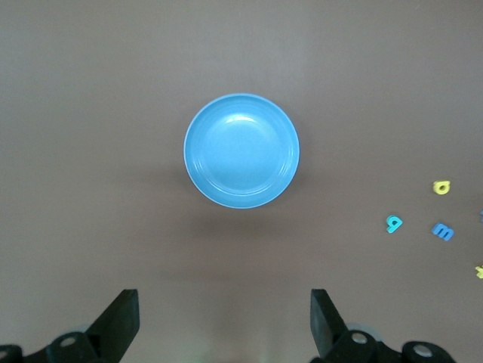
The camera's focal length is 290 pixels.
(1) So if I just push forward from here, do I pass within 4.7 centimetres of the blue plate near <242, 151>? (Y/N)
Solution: N
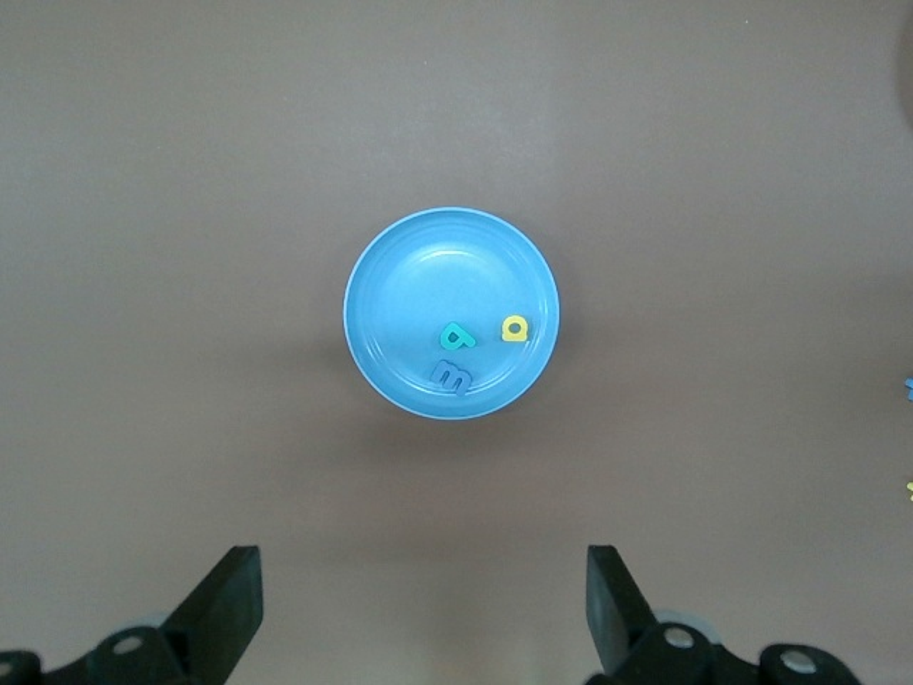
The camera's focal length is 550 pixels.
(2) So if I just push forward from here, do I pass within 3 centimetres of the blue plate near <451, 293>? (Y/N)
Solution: N
